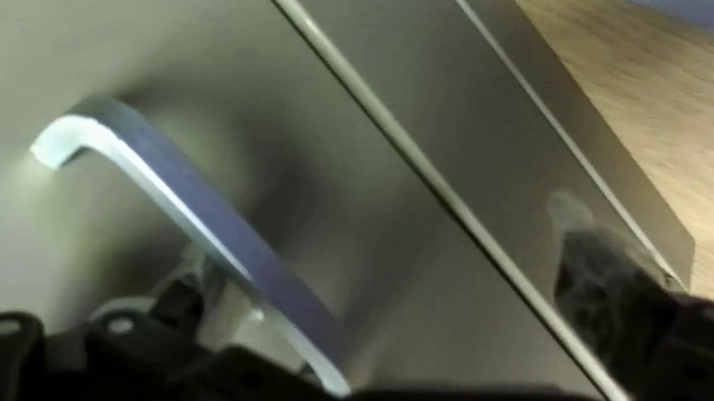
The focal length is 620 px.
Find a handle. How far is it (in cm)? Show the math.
Position in the image: (214, 226)
Opposite edges: (62, 115), (343, 338)
Size in pixels = sqrt((343 - 62)**2 + (338 - 115)**2) = 359 px
Physical size ~ 8.0 cm
Distance from the camera = focal length * physical size / size in pixels = 620 * 8.0 / 359 = 13.8 cm
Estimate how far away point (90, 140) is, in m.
0.134
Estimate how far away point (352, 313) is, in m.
0.188
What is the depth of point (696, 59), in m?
0.282
